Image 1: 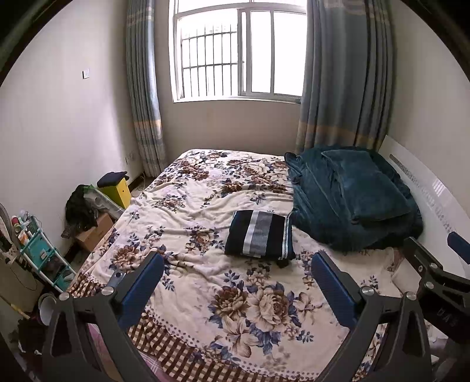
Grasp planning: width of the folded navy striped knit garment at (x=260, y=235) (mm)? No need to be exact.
276
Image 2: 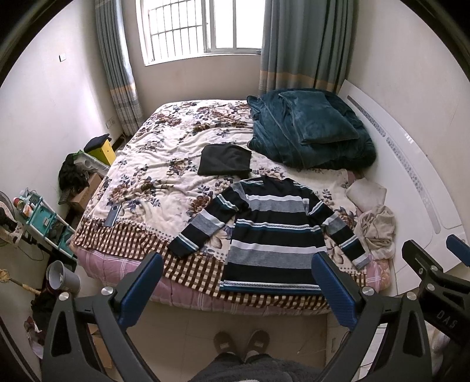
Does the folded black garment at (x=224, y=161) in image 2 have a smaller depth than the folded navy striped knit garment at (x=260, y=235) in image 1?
No.
